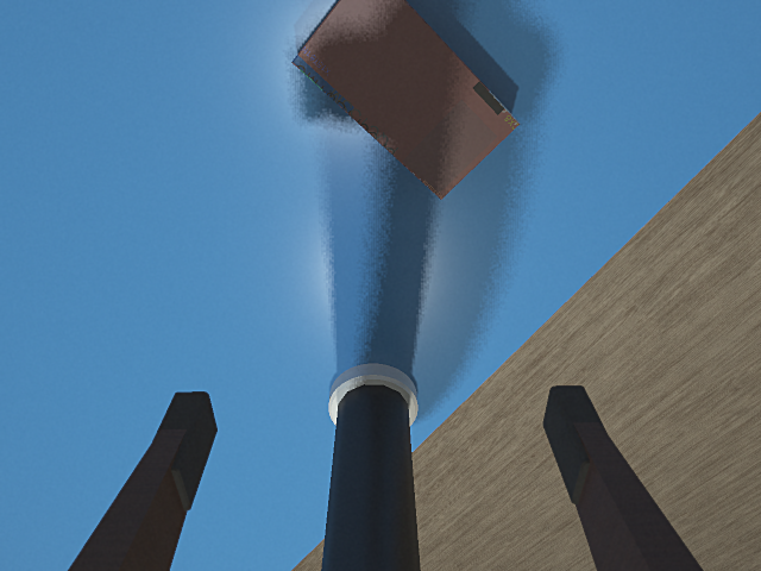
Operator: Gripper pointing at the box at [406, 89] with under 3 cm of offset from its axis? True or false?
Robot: False.
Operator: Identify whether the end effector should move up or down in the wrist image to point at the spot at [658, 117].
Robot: Up.
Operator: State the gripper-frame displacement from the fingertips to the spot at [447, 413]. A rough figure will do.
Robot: Right 7 cm, down 28 cm and forward 28 cm.
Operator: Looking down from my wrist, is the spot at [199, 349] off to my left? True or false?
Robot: True.
